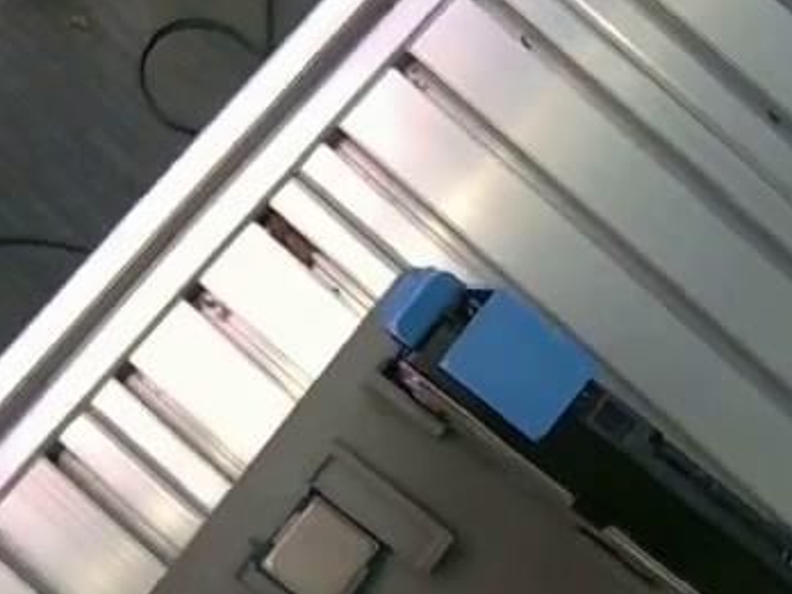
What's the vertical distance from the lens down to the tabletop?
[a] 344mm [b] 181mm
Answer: a
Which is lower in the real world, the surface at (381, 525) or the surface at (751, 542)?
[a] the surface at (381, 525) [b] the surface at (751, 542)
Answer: a
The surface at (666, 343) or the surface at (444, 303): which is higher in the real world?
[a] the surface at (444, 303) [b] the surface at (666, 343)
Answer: a
